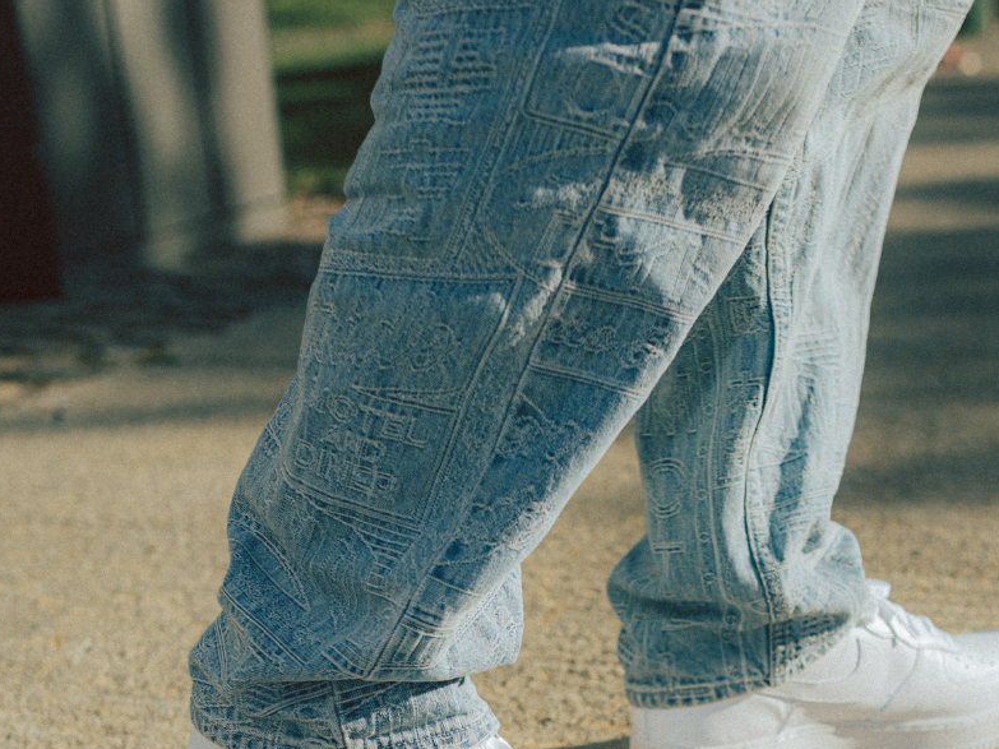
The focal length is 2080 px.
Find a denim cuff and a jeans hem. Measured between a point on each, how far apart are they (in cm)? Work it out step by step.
Denim cuff: at (343, 721), depth ≈ 104.5 cm
Jeans hem: at (352, 745), depth ≈ 105.0 cm
Offset in the image plane ≈ 1.3 cm
Depth offset = 105.0 - 104.5 = 0.5 cm
Straight-line distance = sqrt(offset in the image plane^2 + depth offset^2) = sqrt(1.3^2 + 0.5^2) = 1.4 cm
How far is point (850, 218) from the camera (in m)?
1.188
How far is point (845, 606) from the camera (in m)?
1.232
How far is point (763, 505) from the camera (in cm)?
116.6
